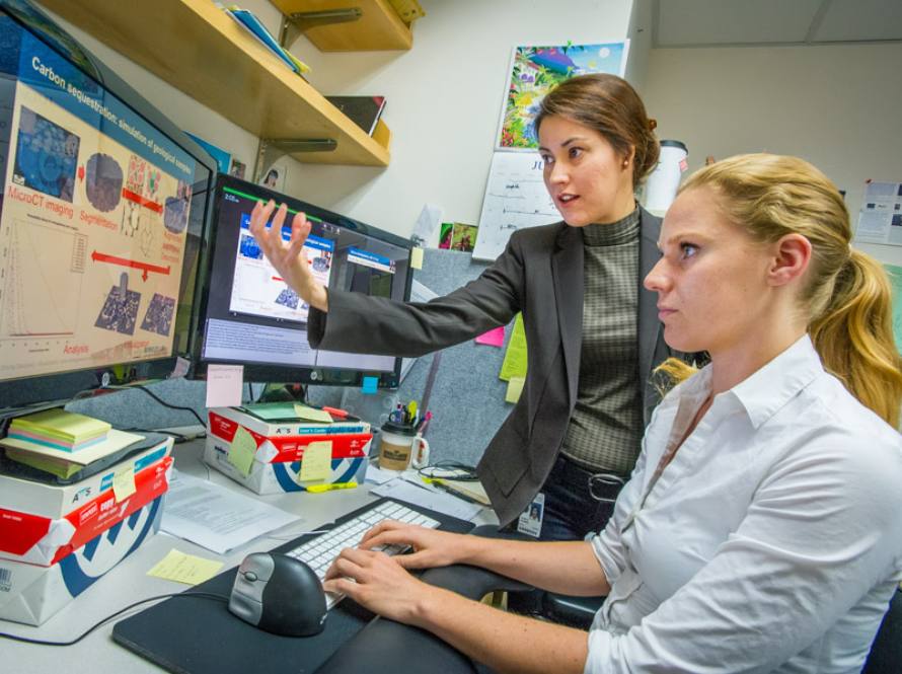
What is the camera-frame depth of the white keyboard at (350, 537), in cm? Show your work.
Edges: (285, 553), (440, 523)
True size across the line of sight ~ 21.6 cm
Apparent size = sqrt((440 - 285)**2 + (553 - 523)**2) = 158 px
Focal length ~ 520 px
Distance from the camera = focal length * true size / apparent size = 520 * 21.6 / 158 = 71.1 cm
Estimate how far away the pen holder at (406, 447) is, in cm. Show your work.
Edges: (378, 447), (429, 447)
True size across the line of sight ~ 11.4 cm
Apparent size = 429 - 378 = 51 px
Distance from the camera = focal length * true size / apparent size = 520 * 11.4 / 51 = 116.2 cm
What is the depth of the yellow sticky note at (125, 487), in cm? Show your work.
Edges: (122, 468), (122, 502)
True size across the line of sight ~ 3.6 cm
Apparent size = 502 - 468 = 34 px
Distance from the camera = focal length * true size / apparent size = 520 * 3.6 / 34 = 55.1 cm
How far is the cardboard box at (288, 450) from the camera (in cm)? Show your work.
Edges: (204, 450), (370, 450)
True size across the line of sight ~ 29.0 cm
Apparent size = 370 - 204 = 166 px
Distance from the camera = focal length * true size / apparent size = 520 * 29.0 / 166 = 90.8 cm
